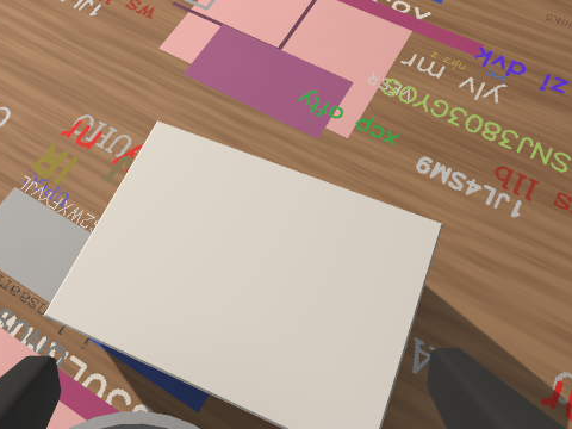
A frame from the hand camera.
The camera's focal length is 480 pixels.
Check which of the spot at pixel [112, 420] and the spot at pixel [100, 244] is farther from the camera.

The more distant is the spot at pixel [100, 244].

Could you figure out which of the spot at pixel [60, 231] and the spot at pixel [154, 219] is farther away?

That would be the spot at pixel [60, 231].

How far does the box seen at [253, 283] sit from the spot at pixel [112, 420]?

Close to 6.7 cm.

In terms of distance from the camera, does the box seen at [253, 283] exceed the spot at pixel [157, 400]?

no

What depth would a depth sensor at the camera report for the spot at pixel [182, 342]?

Estimated at 16.3 cm.

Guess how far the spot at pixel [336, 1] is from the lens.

The depth is 30.1 cm.

